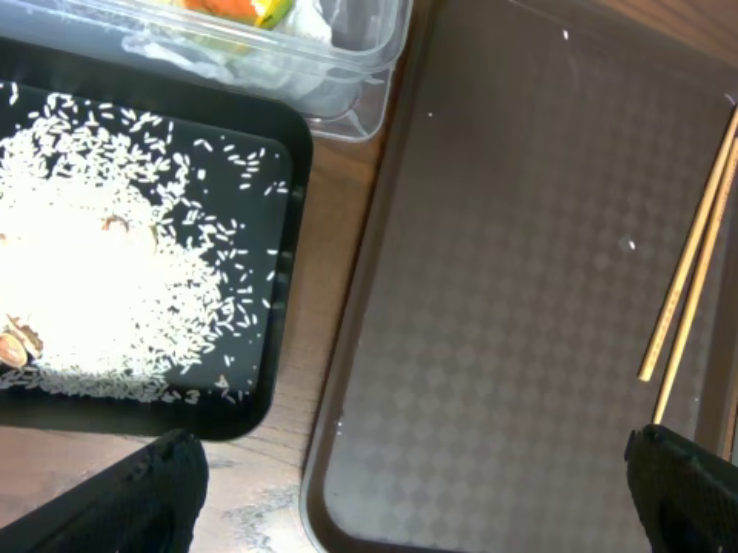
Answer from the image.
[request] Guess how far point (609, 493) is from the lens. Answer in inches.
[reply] Roughly 13.7 in from the viewpoint.
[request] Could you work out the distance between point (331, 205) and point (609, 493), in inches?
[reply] Roughly 11.3 in.
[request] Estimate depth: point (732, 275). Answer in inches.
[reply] Point (732, 275) sits about 14.6 in away.
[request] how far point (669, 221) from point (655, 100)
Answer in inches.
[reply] I get 3.8 in.
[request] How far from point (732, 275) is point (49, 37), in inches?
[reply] Approximately 18.9 in.
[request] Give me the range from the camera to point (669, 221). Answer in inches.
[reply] About 14.4 in.
